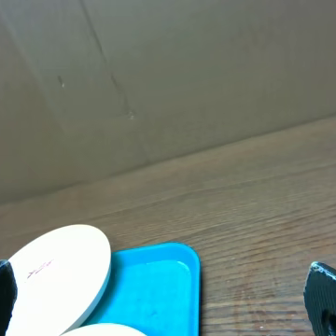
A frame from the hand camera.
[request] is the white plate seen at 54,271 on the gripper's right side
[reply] no
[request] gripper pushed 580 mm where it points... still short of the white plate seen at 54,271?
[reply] no
